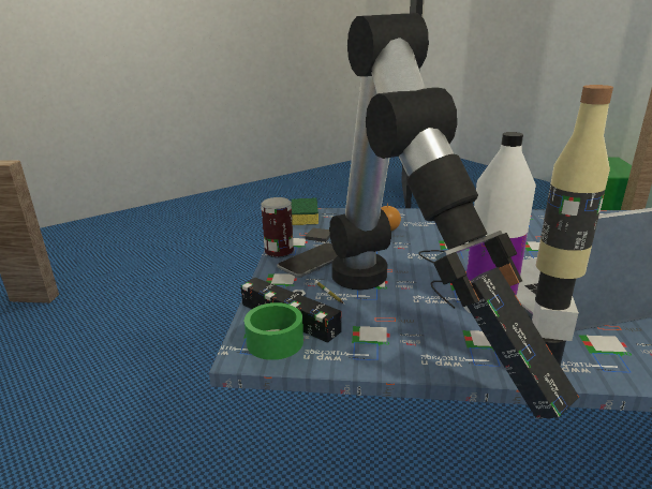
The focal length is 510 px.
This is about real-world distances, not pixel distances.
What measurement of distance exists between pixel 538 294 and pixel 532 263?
1.227 feet

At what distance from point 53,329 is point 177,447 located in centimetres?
92.4

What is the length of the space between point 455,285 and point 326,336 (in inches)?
10.21

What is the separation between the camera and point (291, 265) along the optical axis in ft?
3.546

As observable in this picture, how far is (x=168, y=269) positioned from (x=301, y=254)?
61.28 inches

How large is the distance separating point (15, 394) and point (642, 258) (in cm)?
184.0

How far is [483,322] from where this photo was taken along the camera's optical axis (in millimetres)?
657

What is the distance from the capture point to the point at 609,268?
795mm

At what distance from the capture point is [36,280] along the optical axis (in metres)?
2.169

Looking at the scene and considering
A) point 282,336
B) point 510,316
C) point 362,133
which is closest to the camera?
point 510,316

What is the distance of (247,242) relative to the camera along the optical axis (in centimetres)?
277.2

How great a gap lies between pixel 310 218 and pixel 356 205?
375 millimetres

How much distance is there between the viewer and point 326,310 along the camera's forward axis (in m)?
0.849

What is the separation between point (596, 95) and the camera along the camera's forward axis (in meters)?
0.589

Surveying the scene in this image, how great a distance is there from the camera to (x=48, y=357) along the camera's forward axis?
6.096 ft

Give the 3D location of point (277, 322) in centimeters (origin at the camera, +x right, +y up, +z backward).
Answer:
(-8.5, -13.4, -87.2)

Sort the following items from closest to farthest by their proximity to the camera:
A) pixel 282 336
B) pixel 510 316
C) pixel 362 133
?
pixel 510 316 → pixel 282 336 → pixel 362 133

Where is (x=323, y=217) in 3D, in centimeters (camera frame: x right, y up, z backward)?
(-0.8, 7.2, -135.0)

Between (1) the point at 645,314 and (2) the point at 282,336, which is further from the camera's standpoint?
(1) the point at 645,314

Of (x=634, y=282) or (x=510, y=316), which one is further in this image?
(x=634, y=282)

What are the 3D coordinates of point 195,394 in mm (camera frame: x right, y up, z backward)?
(-437, -501, -1670)

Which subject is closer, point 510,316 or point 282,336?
point 510,316

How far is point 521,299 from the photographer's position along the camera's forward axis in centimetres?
93.3
